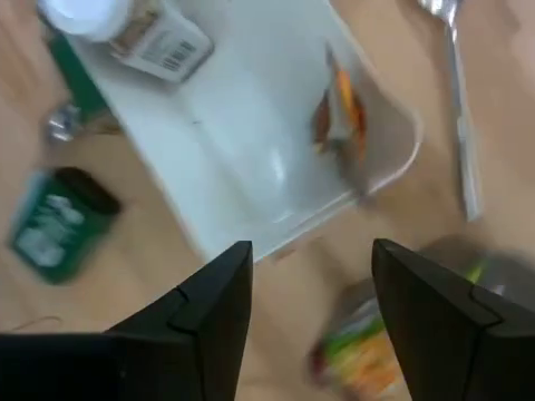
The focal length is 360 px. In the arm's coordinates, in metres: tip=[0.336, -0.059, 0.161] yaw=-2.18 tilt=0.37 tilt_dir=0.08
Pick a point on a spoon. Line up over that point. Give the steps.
Spoon: pixel (472, 199)
Spot straight below the gripper: (352, 205)
Gap right in the picture ~ 0.083 m
Gap up in the picture ~ 0.007 m
Picture right, in the arm's axes = (cos(yaw), sin(yaw)) = (cos(-2.18), sin(-2.18)) = (-0.572, -0.820)
Picture up, in the arm's axes = (-sin(yaw), cos(yaw)) = (0.820, -0.572)
Move = gap right * picture right + gap up * picture up = 0.083 * (-0.572, -0.820) + 0.007 * (0.820, -0.572) = (-0.042, -0.072) m
Target = tip + move = (0.336, -0.059) + (-0.042, -0.072) = (0.294, -0.131) m
Length of the move = sqrt((-0.042)**2 + (-0.072)**2) = 0.083 m
Lined up before moving (within 0.02 m)? 0.083 >= 0.02, so no
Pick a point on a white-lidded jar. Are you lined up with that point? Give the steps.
White-lidded jar: pixel (159, 43)
Spot straight below the gripper: (352, 205)
Gap right in the picture ~ -0.111 m
Gap up in the picture ~ 0.102 m
Picture right, in the arm's axes = (cos(yaw), sin(yaw)) = (cos(-2.18), sin(-2.18)) = (-0.572, -0.820)
Picture up, in the arm's axes = (-sin(yaw), cos(yaw)) = (0.820, -0.572)
Move = gap right * picture right + gap up * picture up = -0.111 * (-0.572, -0.820) + 0.102 * (0.820, -0.572) = (0.147, 0.033) m
Target = tip + move = (0.336, -0.059) + (0.147, 0.033) = (0.483, -0.026) m
Length of the move = sqrt(0.147**2 + 0.033**2) = 0.151 m
Lined up (within 0.02 m)? 0.151 >= 0.02, so no
